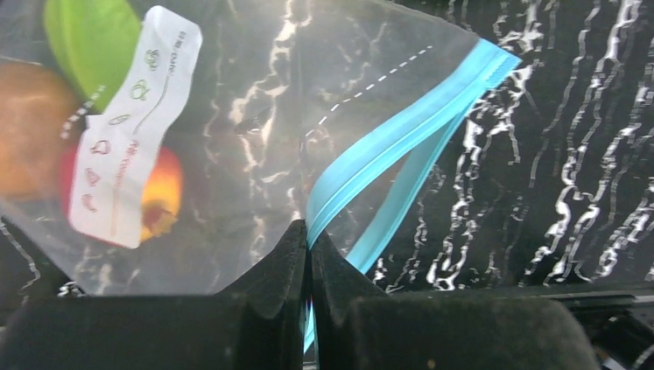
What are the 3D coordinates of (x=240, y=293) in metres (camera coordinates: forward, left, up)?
(0.079, 0.018, -0.023)

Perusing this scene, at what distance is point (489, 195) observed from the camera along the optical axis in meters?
0.401

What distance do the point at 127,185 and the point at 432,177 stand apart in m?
0.275

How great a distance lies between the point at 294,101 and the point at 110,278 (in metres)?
0.223

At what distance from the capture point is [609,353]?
0.510m

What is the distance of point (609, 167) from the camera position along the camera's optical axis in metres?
0.433

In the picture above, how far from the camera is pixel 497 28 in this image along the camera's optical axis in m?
0.333

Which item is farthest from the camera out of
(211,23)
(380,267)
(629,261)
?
(629,261)

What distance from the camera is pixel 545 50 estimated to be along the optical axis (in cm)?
35.4

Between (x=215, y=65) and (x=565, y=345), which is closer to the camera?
(x=565, y=345)

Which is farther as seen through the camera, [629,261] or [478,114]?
[629,261]

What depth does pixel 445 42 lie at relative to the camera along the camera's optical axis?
0.323m

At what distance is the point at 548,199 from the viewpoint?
42.7 centimetres

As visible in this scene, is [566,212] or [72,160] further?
[566,212]

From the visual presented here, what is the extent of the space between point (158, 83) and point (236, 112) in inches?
2.42

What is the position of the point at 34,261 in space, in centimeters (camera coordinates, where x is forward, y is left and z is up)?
(30.1, 24.2, -6.4)

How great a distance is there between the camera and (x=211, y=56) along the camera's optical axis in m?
0.280

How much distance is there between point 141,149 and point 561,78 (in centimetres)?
38.8

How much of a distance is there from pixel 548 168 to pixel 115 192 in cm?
42.3

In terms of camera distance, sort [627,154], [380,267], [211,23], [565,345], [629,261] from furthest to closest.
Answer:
[629,261], [627,154], [380,267], [211,23], [565,345]

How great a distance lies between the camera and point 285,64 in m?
0.296

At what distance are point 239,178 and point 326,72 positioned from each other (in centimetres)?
11.4

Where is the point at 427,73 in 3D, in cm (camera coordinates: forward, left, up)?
(32.6, -8.6, 9.6)
